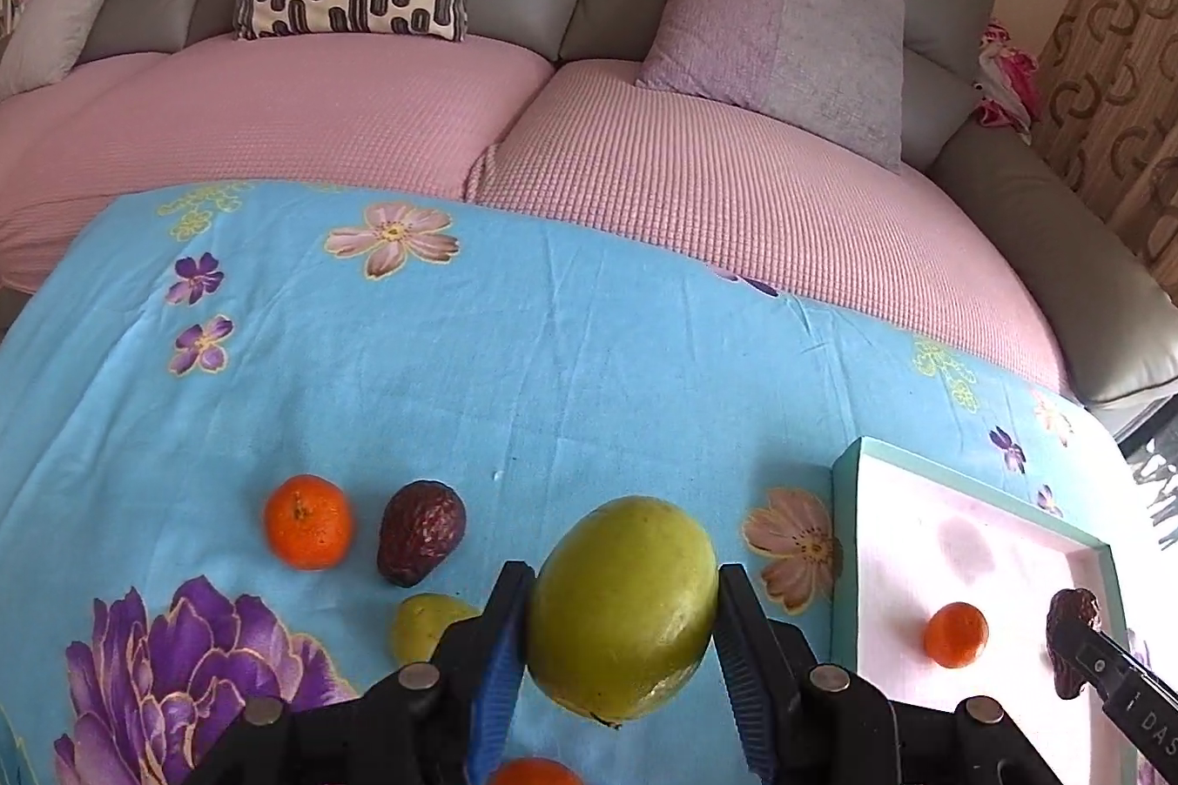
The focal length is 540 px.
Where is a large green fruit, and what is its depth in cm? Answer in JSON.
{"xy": [624, 598], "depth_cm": 9.4}
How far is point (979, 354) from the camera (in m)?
0.458
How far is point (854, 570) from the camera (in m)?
0.225
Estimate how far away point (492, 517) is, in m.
0.228
